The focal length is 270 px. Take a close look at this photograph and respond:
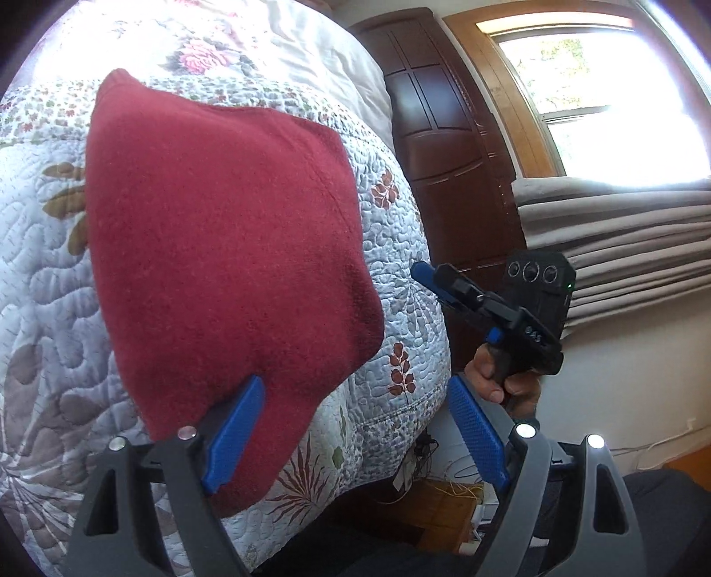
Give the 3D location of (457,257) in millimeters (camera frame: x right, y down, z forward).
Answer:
(366, -157, 929)

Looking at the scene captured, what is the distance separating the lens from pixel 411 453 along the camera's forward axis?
1126 millimetres

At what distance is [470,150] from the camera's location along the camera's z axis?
2.741ft

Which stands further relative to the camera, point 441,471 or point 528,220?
point 441,471

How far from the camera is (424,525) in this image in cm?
96.9

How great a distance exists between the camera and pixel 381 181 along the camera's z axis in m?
0.44

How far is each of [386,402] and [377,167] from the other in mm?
412

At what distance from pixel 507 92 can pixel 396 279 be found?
1.02m

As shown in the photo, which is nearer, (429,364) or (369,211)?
(369,211)

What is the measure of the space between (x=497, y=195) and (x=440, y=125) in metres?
0.34

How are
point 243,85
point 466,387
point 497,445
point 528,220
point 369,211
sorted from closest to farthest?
point 497,445 → point 466,387 → point 243,85 → point 369,211 → point 528,220

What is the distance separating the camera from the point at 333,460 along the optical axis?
0.28 meters

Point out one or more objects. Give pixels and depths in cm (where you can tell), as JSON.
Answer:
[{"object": "folded dark-red knit garment", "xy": [222, 249]}, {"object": "bright wood-framed window", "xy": [600, 89]}, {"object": "dark brown panelled wooden headboard", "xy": [445, 147], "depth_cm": 86.0}]

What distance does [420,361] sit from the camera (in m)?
0.50

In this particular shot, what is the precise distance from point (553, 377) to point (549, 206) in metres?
0.68

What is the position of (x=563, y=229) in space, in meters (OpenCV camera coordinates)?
(0.710, -0.246, 0.709)

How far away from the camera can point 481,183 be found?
2.786ft

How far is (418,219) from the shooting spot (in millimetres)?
572
